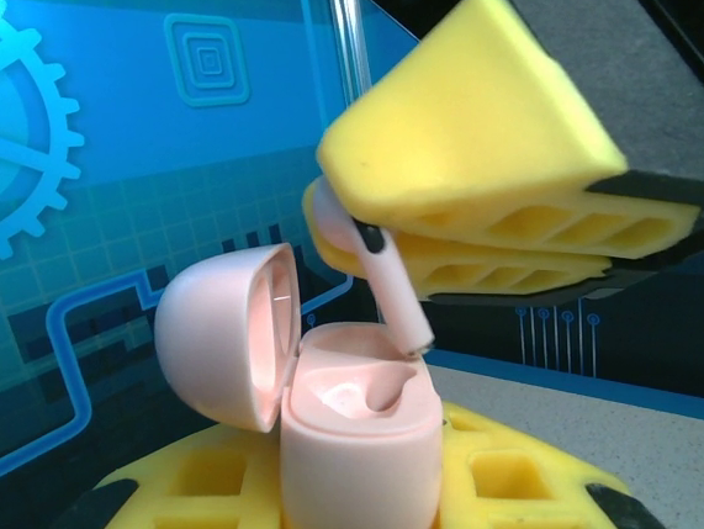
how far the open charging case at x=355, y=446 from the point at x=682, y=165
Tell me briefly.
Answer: They're about 5.6 cm apart.
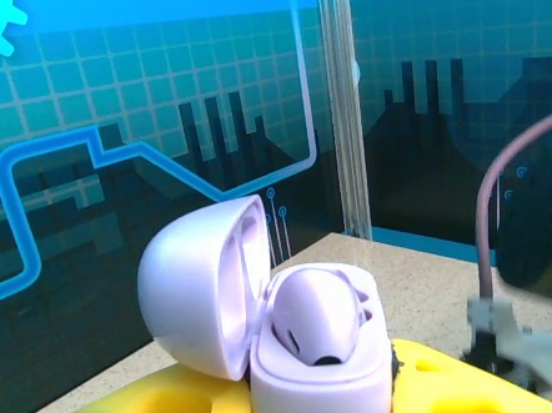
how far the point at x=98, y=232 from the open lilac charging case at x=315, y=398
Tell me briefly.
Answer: They're about 58.7 cm apart.
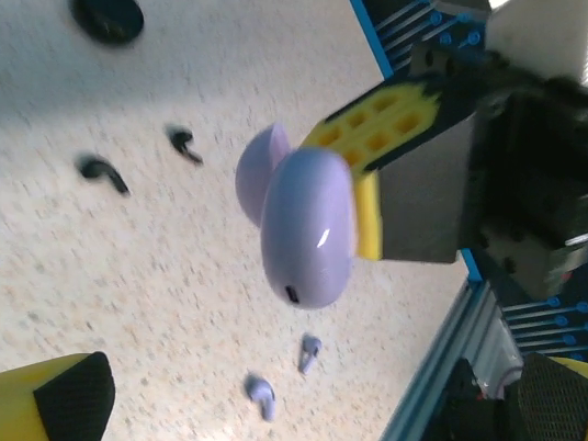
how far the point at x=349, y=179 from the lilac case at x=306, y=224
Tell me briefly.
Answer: They're about 2.2 cm apart.
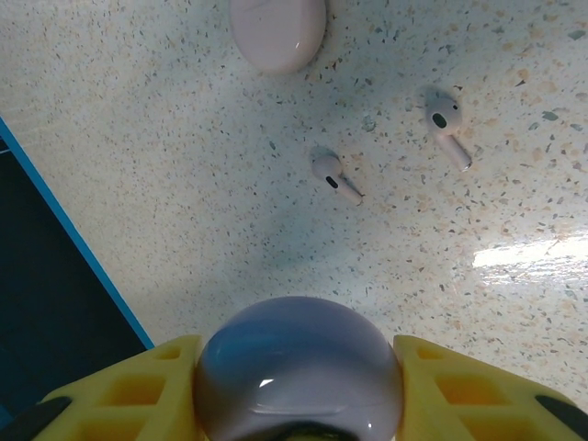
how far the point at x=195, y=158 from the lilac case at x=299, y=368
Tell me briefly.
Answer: They're about 21.8 cm apart.
